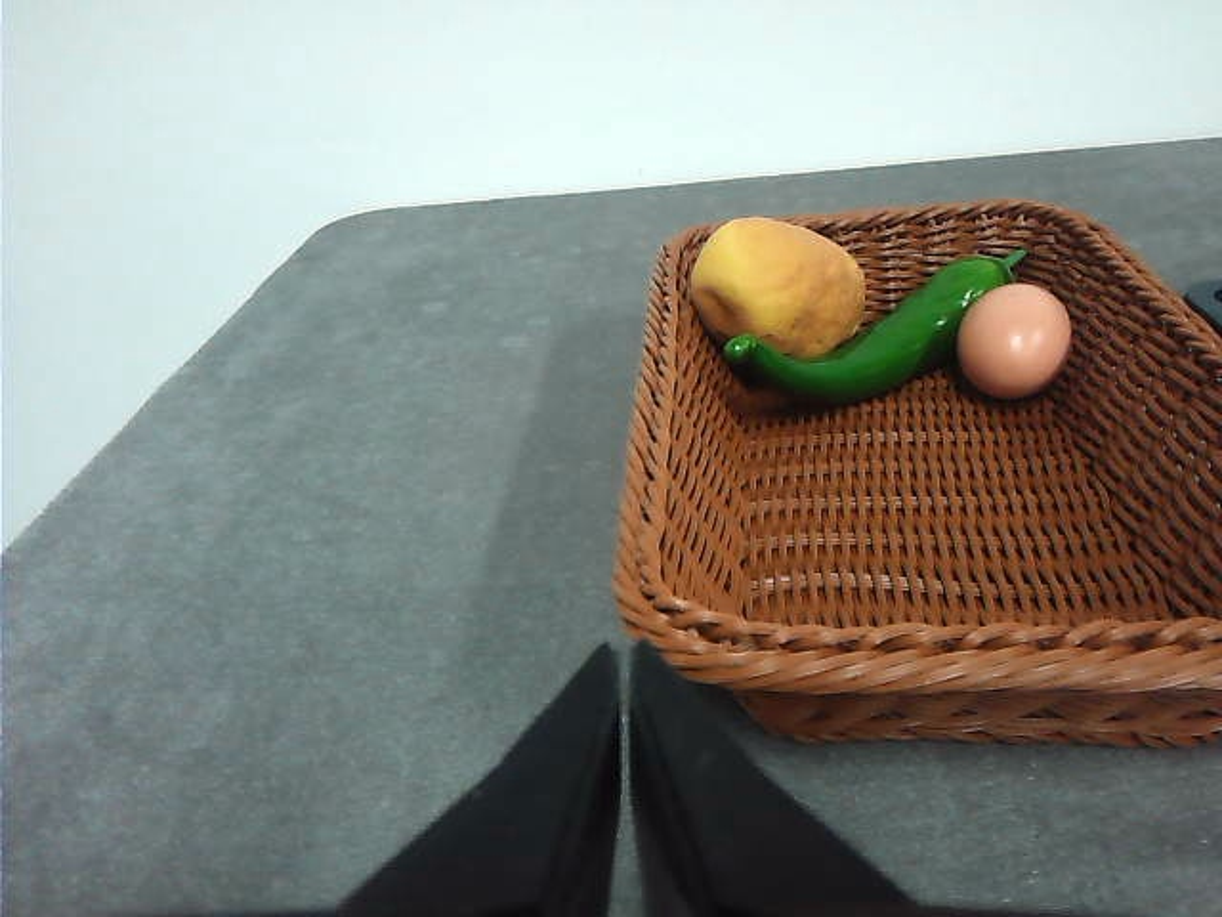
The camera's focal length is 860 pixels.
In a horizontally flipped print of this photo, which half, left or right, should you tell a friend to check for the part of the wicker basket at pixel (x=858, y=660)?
left
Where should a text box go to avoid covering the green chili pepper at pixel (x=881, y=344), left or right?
left
